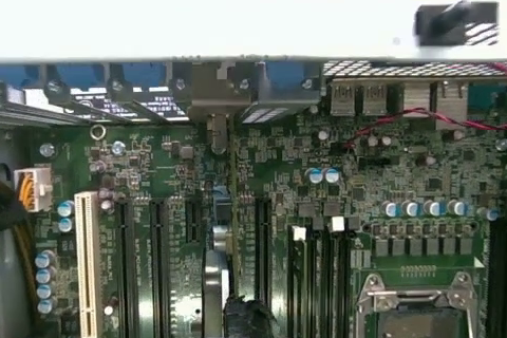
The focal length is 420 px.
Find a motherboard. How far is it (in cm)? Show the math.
Location: (346, 217)
Edge pixels: (34, 225), (488, 239)
Span in the image = sqrt((488 - 34)**2 + (239 - 225)**2) = 454 px
Physical span ~ 27.4 cm
Distance from the camera = focal length * physical span / span in the image = 420 * 27.4 / 454 = 25.3 cm
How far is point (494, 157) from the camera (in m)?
0.249
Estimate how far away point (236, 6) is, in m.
0.092
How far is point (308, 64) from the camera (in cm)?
13.2
